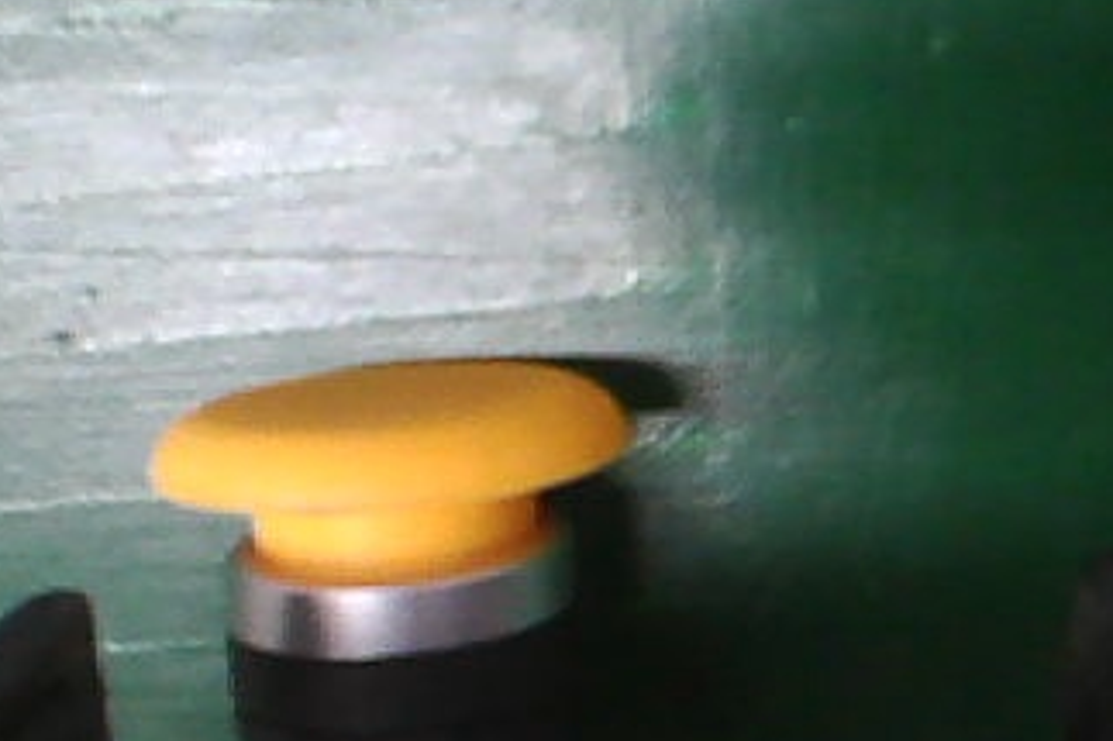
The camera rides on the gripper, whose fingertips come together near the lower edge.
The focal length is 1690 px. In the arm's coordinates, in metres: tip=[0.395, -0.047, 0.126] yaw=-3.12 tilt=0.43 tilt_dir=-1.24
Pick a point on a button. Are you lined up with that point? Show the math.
Button: pixel (394, 646)
Spot straight below the gripper: (676, 603)
Error right in the picture ≈ -0.021 m
Error up in the picture ≈ 0.000 m
Picture right, in the arm's axes = (cos(yaw), sin(yaw)) = (cos(-3.12), sin(-3.12)) = (-1.000, -0.022)
Picture up, in the arm's axes = (-sin(yaw), cos(yaw)) = (0.022, -1.000)
Move = error right × picture right + error up × picture up = -0.021 × (-1.000, -0.022) + 0.000 × (0.022, -1.000) = (0.021, 0.000) m
New position = tip + move = (0.395, -0.047) + (0.021, 0.000) = (0.416, -0.047) m
Distance to move = √(0.021² + 0.000²) = 0.021 m
Lined up (within 0.02 m)? 0.021 ≥ 0.02, so no
